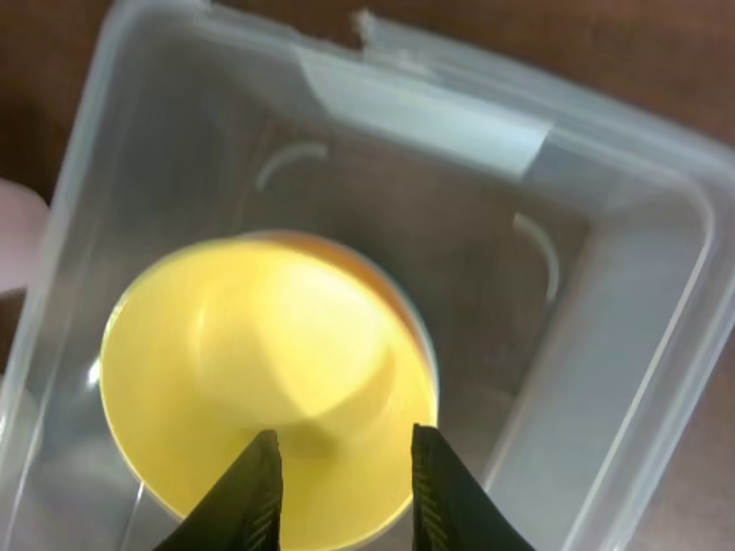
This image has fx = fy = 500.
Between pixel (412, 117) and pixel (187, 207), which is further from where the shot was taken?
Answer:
It would be pixel (187, 207).
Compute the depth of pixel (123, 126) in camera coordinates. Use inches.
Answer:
The depth is 10.1in.
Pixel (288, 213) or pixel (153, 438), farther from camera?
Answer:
Pixel (288, 213) is deeper.
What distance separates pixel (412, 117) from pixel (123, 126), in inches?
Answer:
Looks like 6.6in.
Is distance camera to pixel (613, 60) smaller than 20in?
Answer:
yep
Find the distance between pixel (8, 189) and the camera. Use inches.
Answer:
About 9.5in.
